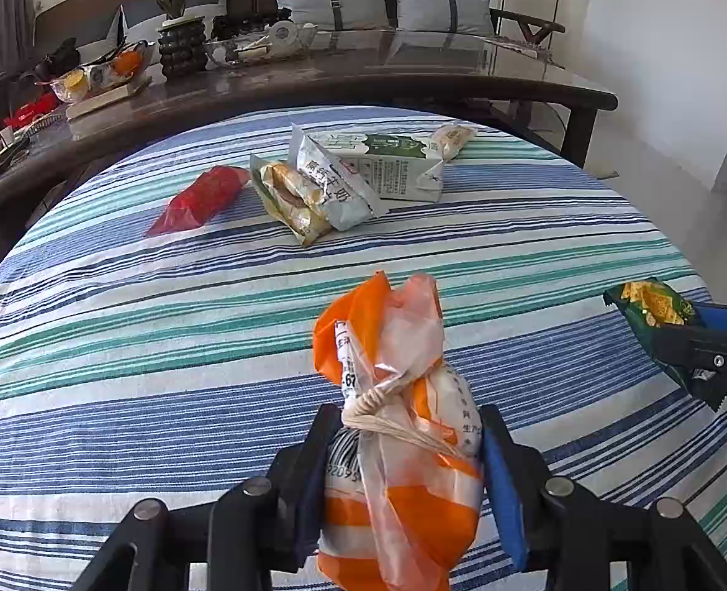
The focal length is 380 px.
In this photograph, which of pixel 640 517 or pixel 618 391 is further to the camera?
pixel 618 391

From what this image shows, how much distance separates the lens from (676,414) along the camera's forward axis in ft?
0.488

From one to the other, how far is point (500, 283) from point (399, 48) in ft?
2.349

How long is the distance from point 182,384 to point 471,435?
0.145 metres

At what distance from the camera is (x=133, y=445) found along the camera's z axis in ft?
0.489

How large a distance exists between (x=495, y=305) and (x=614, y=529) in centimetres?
16.3

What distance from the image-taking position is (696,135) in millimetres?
1441

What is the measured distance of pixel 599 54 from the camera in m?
1.910

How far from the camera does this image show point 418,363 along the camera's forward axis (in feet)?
0.348

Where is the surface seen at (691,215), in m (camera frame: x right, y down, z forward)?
(1.451, -0.387, 1.213)

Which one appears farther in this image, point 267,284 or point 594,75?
point 594,75

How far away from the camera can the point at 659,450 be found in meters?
0.136

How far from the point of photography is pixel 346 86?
488 mm

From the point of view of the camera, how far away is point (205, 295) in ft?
0.720

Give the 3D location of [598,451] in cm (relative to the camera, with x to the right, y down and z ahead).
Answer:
(10.8, 7.2, 14.1)

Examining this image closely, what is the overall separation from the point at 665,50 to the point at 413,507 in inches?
107.47

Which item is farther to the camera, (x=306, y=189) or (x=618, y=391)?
(x=306, y=189)

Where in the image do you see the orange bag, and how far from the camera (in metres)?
(395, 442), 0.093 metres
